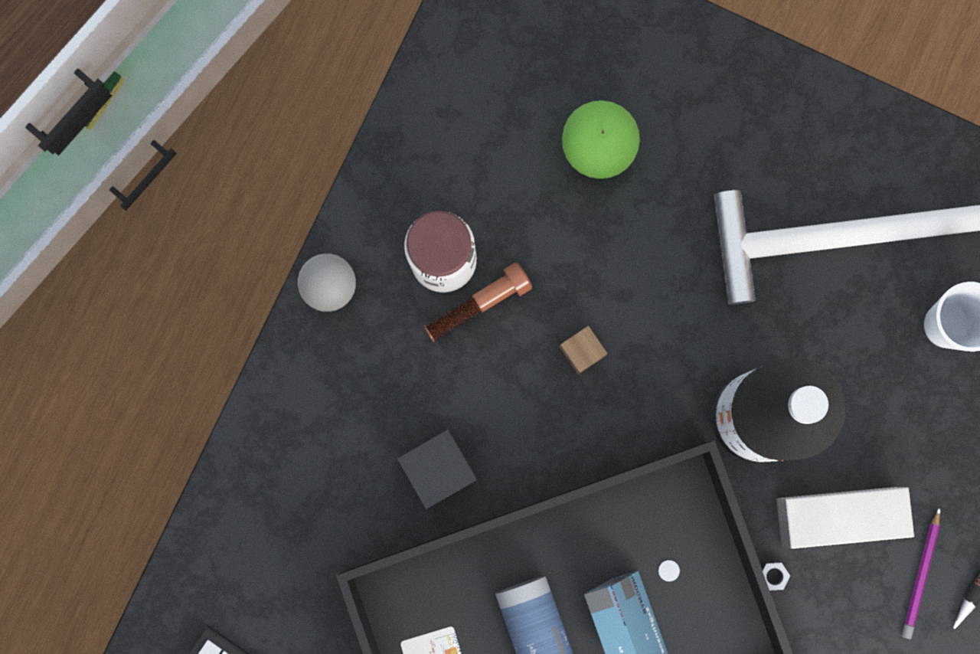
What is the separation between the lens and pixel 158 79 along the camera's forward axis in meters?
2.415

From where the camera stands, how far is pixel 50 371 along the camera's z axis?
2519mm

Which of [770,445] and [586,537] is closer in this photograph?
[770,445]

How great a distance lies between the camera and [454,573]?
1725mm

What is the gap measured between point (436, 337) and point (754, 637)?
1.405ft

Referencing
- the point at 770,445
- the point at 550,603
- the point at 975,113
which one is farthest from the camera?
the point at 975,113

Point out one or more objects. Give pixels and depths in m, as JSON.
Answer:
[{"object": "coin", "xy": [668, 570], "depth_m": 1.721}, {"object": "block", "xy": [844, 517], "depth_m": 1.669}]

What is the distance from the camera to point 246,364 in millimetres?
1748

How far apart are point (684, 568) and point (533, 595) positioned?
159 mm

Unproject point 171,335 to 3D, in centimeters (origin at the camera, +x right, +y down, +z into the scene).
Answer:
(-45.9, 1.2, 252.2)

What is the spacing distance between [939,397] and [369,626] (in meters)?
0.605

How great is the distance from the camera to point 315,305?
1712mm

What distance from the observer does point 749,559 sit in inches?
65.09

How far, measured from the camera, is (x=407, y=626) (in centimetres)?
172.1

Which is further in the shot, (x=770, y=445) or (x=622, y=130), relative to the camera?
(x=622, y=130)

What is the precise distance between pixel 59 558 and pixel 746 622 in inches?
45.80

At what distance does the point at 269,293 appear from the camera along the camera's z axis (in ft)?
8.287

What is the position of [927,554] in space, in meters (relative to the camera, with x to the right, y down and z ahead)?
(0.428, 0.223, 1.716)
